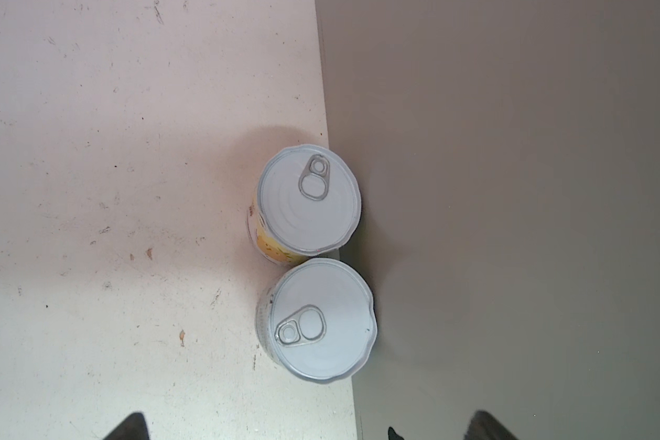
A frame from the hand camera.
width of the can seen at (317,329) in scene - 7.6 cm
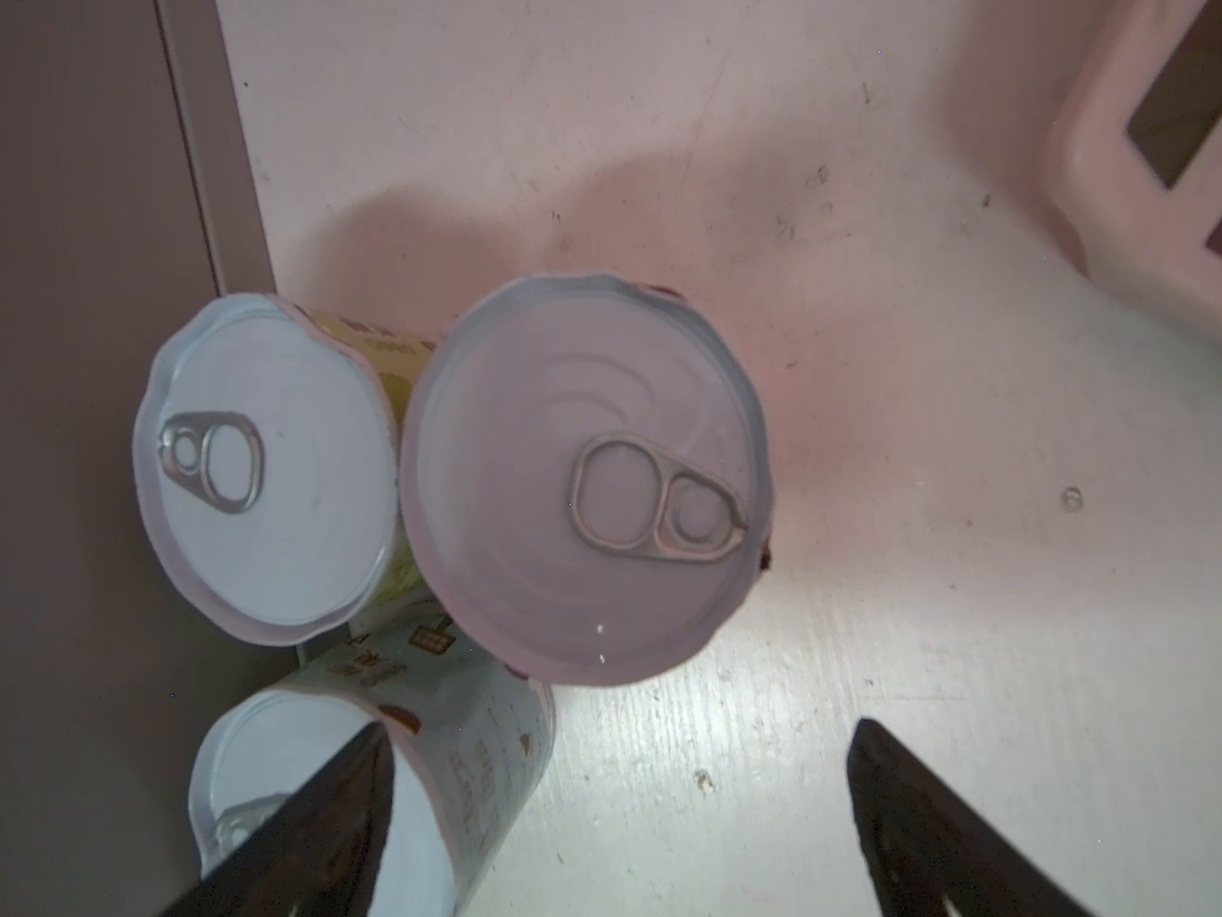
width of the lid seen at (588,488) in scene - 7.3 cm
